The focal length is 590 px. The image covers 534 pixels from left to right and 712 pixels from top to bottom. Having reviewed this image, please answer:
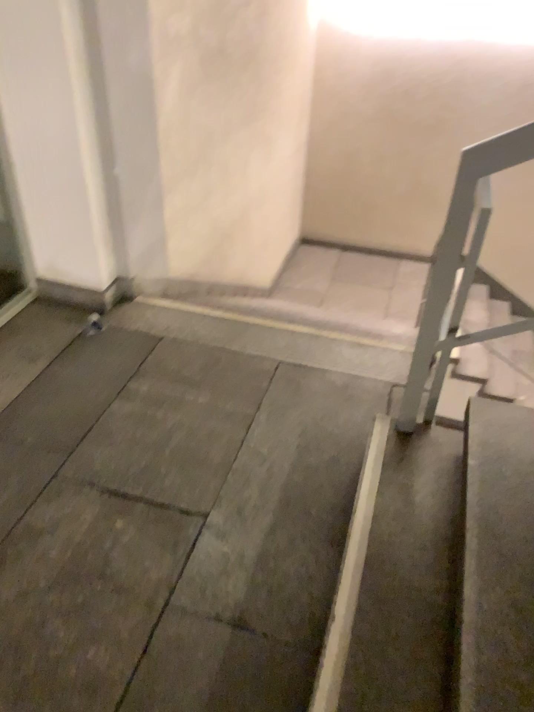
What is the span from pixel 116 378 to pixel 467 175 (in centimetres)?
155

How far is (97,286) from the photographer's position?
2.80 meters

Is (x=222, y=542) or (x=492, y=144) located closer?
(x=492, y=144)

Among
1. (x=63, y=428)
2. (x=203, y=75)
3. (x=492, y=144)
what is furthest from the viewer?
(x=203, y=75)

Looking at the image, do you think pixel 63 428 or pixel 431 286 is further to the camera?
pixel 63 428

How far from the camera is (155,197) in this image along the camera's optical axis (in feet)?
9.63

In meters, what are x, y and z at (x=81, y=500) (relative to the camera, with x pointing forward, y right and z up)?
(1.92, -0.61, -0.50)

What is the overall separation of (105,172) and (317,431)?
1.49 m

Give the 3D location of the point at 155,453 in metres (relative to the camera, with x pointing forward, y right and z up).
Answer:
(2.10, -0.39, -0.38)

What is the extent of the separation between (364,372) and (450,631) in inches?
48.0

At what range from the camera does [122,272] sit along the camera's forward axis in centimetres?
294

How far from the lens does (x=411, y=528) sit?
1.68 metres

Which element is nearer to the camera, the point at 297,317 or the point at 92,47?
the point at 92,47

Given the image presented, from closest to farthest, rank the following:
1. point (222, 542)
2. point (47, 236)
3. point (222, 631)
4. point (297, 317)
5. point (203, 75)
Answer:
1. point (222, 631)
2. point (222, 542)
3. point (47, 236)
4. point (297, 317)
5. point (203, 75)

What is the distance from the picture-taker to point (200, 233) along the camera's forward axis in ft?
13.3

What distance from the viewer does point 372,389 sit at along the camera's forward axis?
2438 mm

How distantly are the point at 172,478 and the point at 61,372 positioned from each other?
777mm

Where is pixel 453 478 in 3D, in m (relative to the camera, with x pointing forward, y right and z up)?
(1.84, 0.59, -0.41)

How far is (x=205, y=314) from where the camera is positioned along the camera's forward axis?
2.83m

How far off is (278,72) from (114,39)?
2793 millimetres

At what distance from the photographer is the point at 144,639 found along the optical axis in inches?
61.1

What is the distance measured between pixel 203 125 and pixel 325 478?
2.54 m

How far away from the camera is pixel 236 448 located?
2.13 meters
